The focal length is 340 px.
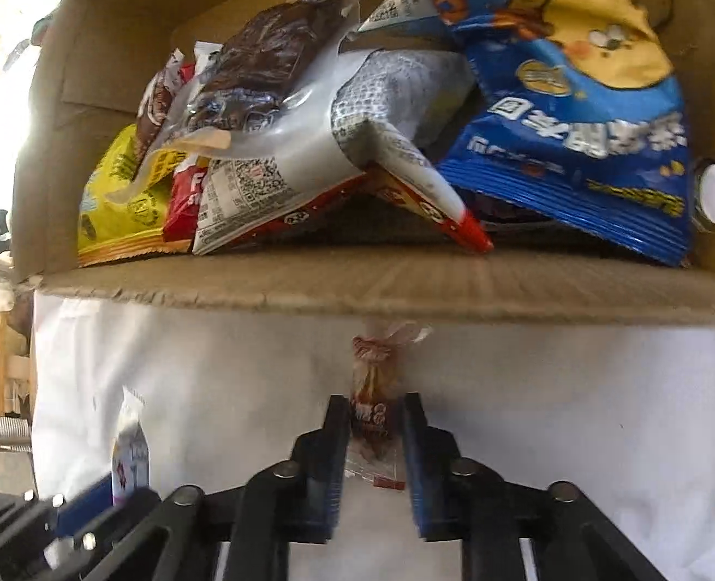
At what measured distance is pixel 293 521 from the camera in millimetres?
61

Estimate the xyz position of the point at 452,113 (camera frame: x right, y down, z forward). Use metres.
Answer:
(0.029, -0.056, 0.091)

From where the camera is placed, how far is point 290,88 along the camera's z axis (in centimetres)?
8.3

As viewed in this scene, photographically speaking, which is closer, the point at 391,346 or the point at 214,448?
the point at 391,346

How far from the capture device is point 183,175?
10.2 centimetres

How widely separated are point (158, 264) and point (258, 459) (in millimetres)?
91

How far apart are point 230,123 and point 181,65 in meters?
0.09

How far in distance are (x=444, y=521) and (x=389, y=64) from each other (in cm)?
11.6

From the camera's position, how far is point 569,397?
97 millimetres

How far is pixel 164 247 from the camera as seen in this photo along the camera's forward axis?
116mm

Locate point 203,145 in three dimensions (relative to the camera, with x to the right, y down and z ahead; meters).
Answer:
(-0.040, -0.039, 0.076)

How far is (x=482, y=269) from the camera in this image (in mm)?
64

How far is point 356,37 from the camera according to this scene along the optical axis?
92mm

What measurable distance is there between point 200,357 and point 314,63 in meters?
0.14

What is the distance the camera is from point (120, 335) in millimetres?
178

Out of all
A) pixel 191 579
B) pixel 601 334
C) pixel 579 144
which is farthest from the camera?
pixel 601 334

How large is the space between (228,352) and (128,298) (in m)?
0.09

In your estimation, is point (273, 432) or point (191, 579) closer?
point (191, 579)

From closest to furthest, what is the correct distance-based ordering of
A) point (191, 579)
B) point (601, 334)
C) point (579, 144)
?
point (191, 579) → point (579, 144) → point (601, 334)

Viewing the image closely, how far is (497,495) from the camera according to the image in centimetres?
6.0

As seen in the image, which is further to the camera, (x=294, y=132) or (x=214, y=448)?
(x=214, y=448)

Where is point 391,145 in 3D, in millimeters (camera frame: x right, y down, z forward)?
(7, -30, 65)

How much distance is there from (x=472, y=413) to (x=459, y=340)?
0.087 ft
